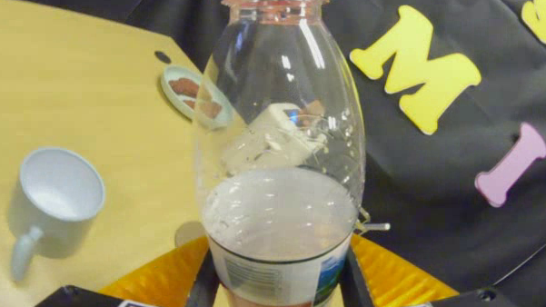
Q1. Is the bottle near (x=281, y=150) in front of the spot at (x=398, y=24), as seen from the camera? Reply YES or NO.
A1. YES

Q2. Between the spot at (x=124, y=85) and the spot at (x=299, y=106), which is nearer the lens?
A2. spot at (x=299, y=106)

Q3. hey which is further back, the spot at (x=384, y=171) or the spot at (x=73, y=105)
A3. spot at (x=384, y=171)

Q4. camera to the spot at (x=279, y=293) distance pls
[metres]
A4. 0.107

